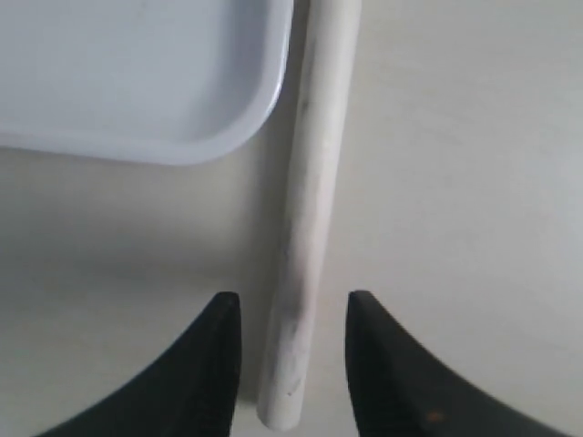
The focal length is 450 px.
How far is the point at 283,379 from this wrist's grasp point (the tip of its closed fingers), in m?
0.029

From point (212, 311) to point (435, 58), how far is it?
95 mm

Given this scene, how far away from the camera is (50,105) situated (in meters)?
0.132

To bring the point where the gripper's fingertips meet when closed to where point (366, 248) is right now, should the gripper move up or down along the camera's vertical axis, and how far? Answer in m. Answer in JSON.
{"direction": "up", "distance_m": 0.019}

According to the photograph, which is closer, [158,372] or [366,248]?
[158,372]

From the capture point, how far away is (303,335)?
0.138 meters

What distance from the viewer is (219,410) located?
9.0 centimetres

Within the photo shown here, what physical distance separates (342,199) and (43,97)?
93 mm

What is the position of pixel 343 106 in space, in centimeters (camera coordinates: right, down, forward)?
(1.6, -2.8, 13.3)

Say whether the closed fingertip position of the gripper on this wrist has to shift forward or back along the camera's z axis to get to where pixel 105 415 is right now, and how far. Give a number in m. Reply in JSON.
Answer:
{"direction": "back", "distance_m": 0.055}

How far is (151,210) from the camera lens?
0.461ft

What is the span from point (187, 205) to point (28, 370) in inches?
3.10

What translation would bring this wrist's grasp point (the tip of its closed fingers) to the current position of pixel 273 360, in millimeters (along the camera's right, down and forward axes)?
(-7, 16, 19)

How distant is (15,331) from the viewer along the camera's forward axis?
0.487 ft

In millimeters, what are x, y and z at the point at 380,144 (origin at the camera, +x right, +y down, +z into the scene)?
(28, -18, 137)

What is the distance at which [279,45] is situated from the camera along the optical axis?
5.14 inches

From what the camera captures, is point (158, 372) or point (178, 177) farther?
point (178, 177)

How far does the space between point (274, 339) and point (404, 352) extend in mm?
60

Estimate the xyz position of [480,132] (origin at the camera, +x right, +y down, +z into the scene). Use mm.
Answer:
(58, -21, 137)

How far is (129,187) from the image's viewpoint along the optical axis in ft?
0.456

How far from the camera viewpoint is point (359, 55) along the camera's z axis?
13.2 centimetres

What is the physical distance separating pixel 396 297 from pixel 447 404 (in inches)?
3.15

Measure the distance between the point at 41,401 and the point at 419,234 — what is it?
0.139 m

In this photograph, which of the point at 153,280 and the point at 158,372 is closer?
the point at 158,372

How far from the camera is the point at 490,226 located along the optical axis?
14.4 centimetres
